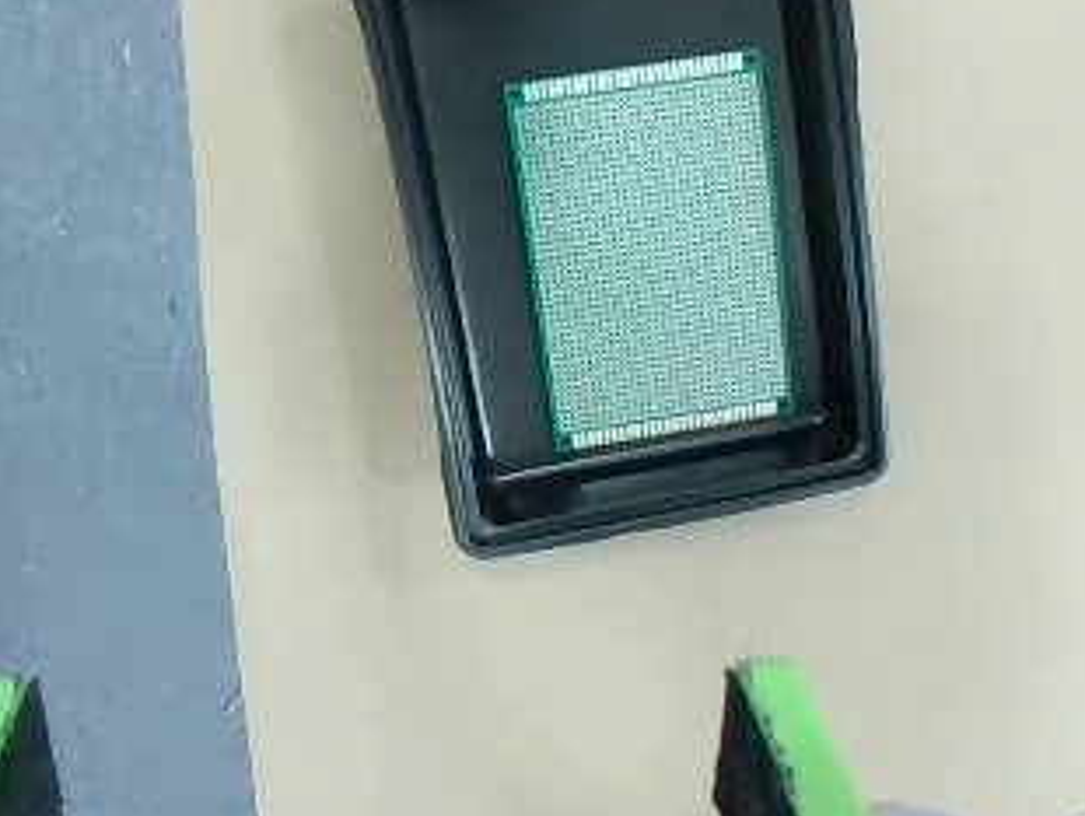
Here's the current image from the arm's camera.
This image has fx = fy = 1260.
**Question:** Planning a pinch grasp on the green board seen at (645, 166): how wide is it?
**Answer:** 79 millimeters

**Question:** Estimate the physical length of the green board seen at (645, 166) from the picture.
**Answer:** 119 millimeters

